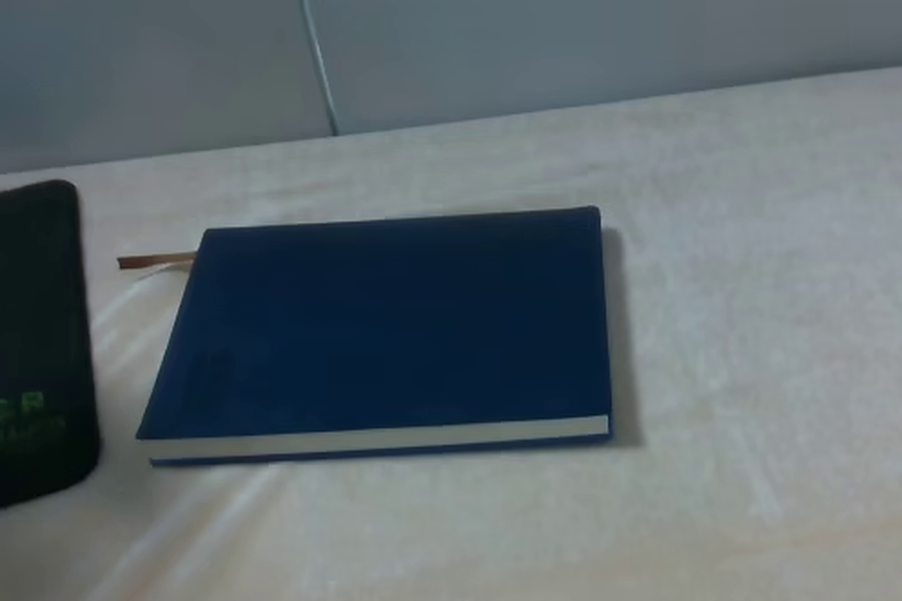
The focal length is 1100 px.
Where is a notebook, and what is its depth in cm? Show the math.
Location: (411, 334)
Opposite edges: (168, 349), (604, 324)
Size in pixels = sqrt((604 - 168)**2 + (349 - 324)**2) = 437 px
Actual size ~ 20.8 cm
Depth = focal length * actual size / size in pixels = 1100 * 20.8 / 437 = 52.4 cm
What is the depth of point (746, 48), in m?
0.665
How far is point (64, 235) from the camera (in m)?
0.627
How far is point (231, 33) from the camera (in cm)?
64.0
